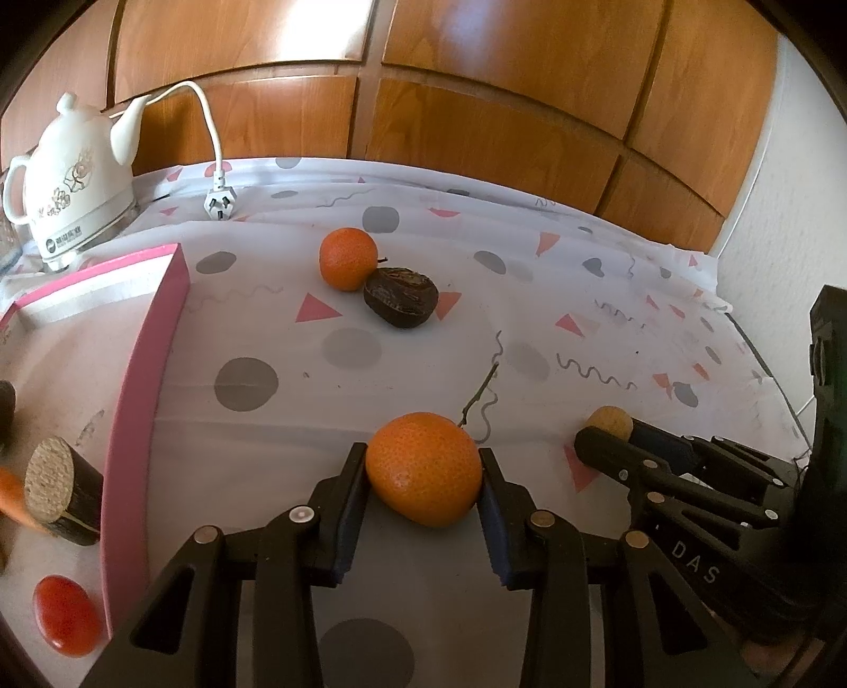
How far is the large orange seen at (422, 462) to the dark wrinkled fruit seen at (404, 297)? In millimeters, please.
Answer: Just about 99mm.
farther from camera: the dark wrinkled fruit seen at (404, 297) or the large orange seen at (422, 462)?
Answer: the dark wrinkled fruit
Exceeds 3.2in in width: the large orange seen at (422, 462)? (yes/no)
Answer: no
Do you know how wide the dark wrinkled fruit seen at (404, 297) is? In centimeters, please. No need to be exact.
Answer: roughly 4cm
